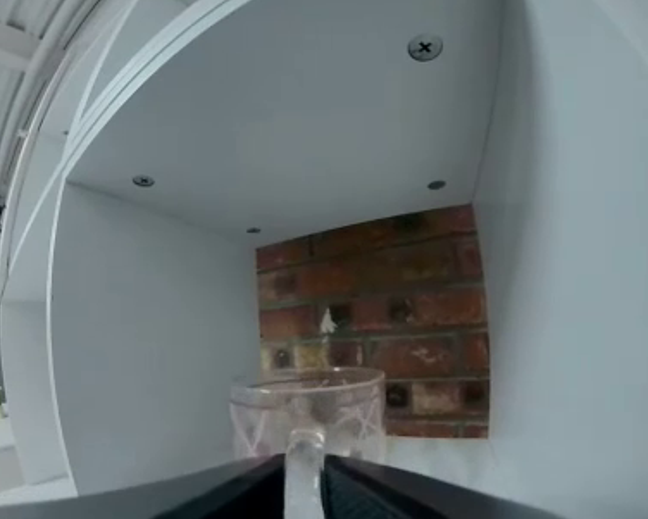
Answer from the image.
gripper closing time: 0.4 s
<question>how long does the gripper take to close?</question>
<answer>0.4 s</answer>
<question>Give the depth of the brick wall near x=376, y=314 relative to the camera. Reply in plain English.</question>
<answer>Along the camera's viewing axis, the brick wall near x=376, y=314 is 34.6 cm out.</answer>
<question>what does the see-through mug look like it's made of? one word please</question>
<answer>glass</answer>
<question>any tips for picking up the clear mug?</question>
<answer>grip it gently by the handle and keep it clear of the shelf walls so it doesn't chip.</answer>
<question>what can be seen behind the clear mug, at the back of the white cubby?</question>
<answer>a brick wall</answer>
